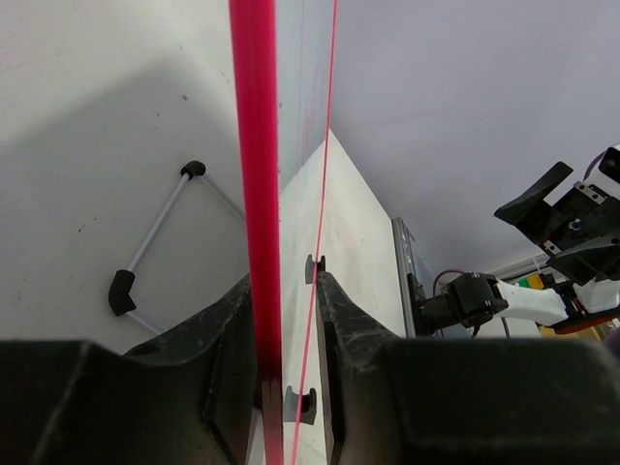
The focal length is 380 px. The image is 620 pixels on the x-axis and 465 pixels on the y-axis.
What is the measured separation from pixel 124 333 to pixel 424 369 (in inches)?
8.27

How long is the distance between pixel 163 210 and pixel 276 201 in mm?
218

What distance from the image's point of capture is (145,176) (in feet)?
0.89

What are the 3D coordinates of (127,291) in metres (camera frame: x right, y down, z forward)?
(-0.100, 0.031, 0.215)

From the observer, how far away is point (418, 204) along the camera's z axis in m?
0.92

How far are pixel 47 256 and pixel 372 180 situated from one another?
765 millimetres

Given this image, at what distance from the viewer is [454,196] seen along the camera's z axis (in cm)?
89.5

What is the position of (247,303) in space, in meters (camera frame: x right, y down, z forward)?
(-0.016, 0.019, 0.107)

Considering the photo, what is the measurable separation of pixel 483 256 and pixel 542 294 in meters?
0.27

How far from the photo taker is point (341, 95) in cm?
77.2

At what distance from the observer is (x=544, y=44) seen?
68.9cm

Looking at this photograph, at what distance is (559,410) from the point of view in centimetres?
3.1

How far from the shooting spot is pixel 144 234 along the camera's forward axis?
0.25m

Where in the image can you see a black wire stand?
(120, 292)

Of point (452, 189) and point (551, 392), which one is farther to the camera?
point (452, 189)

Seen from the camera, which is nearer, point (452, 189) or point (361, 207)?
point (361, 207)

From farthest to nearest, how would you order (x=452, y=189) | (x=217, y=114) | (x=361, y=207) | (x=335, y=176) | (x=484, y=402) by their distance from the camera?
1. (x=452, y=189)
2. (x=361, y=207)
3. (x=335, y=176)
4. (x=217, y=114)
5. (x=484, y=402)

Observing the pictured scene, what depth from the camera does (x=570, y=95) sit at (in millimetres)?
737
